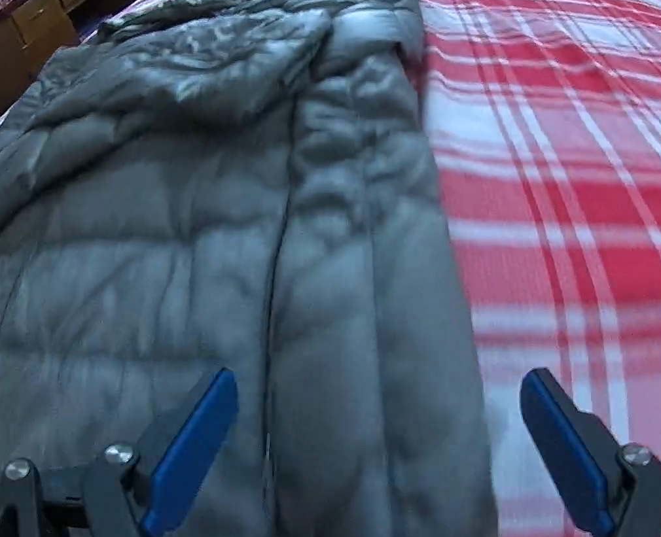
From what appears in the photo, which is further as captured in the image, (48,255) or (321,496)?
(48,255)

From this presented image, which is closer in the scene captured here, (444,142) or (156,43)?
(444,142)

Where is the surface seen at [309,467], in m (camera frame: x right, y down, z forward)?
(-0.007, 0.056, 0.103)

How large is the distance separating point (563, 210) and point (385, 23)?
16.1 cm

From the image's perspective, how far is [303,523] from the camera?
95 mm

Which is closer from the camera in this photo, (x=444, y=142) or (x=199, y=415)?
(x=199, y=415)

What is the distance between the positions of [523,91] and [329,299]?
7.42 inches

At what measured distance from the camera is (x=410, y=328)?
11.8 cm

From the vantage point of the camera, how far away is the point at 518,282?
0.448 feet

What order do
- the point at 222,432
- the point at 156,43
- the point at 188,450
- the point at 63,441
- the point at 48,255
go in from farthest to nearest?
the point at 156,43 → the point at 48,255 → the point at 63,441 → the point at 222,432 → the point at 188,450

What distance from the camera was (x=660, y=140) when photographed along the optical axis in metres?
0.17

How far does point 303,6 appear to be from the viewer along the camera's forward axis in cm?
27.1

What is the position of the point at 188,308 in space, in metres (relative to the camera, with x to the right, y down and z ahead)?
(-0.054, 0.015, 0.145)

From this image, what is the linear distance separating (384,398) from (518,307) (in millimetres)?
61

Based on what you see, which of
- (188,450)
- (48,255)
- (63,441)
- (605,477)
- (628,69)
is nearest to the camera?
(605,477)

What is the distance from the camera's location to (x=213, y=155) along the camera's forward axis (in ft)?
0.62

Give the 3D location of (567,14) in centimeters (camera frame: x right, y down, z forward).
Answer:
(22.2, -25.0, 28.1)

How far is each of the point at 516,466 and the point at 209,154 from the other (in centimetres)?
18.8

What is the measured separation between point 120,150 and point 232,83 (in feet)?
0.27

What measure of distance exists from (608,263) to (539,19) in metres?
0.28

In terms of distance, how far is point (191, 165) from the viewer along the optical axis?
18.9 cm

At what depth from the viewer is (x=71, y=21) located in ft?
4.11

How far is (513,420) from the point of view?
4.31 inches
